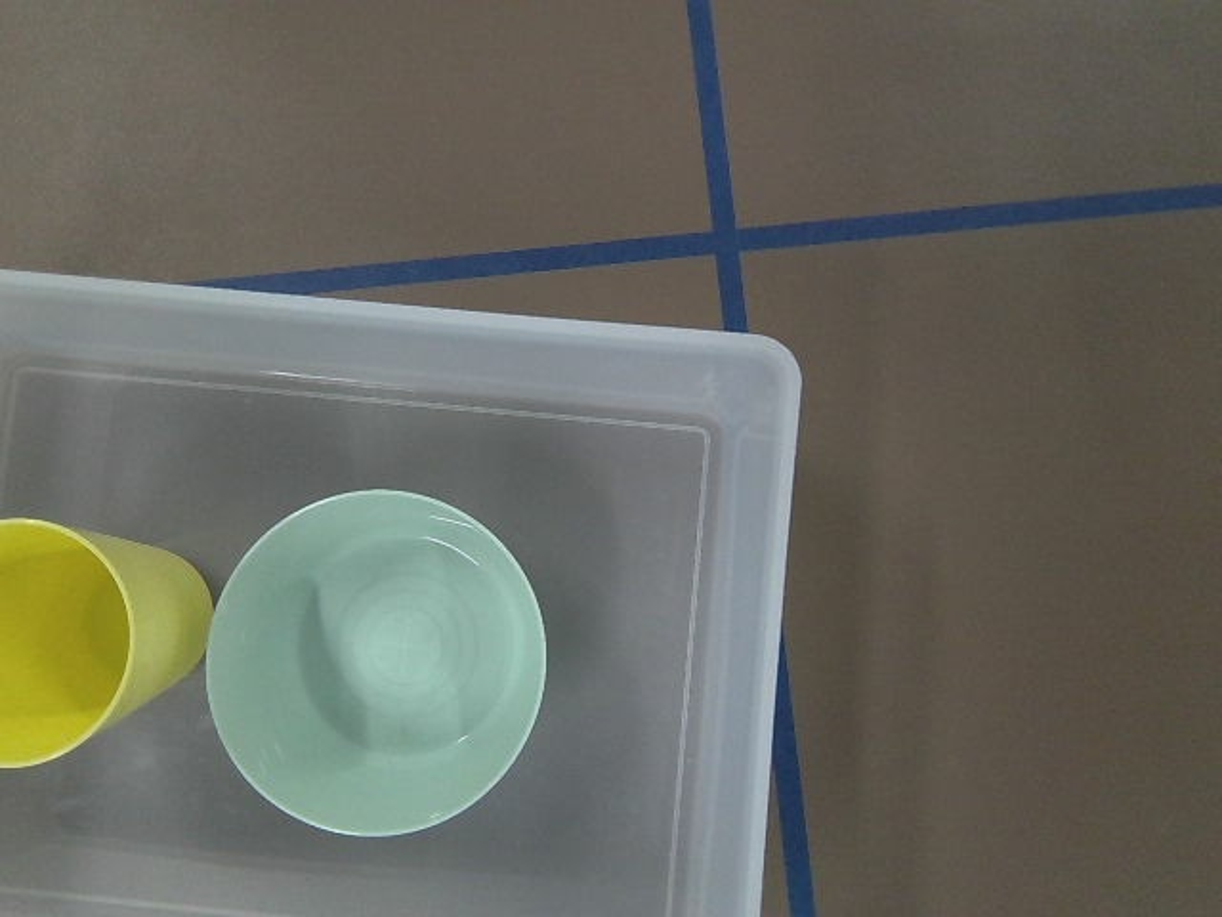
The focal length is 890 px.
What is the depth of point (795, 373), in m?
0.268
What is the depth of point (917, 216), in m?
0.374
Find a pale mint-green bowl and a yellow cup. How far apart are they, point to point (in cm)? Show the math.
Pale mint-green bowl: at (379, 648), depth ≈ 35.9 cm
Yellow cup: at (104, 616), depth ≈ 35.3 cm
Difference across the image ≈ 10.9 cm
Depth difference = 35.9 - 35.3 = 0.6 cm
Total distance = √(difference across the image² + depth difference²) = √(10.9² + 0.6²) = 10.9 cm
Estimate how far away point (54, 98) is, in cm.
38.1
